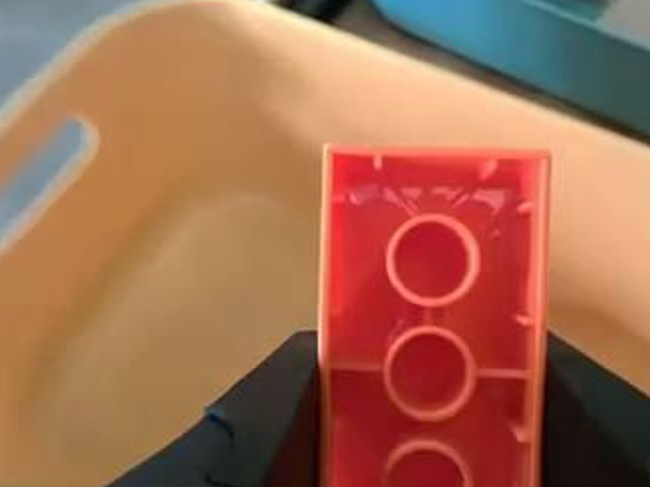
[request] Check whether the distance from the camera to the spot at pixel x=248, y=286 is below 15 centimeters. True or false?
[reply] false
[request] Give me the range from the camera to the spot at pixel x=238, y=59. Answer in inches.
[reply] Somewhere near 7.7 inches.
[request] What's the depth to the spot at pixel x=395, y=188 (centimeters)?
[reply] The spot at pixel x=395, y=188 sits about 8.9 centimeters away.
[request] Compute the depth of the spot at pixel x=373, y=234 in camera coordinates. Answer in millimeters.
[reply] Roughly 89 millimeters from the viewpoint.
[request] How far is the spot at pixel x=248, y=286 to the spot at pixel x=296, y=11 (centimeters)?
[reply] My estimate is 12.9 centimeters.
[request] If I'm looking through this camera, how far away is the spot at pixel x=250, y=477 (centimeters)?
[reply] Close to 6.2 centimeters.
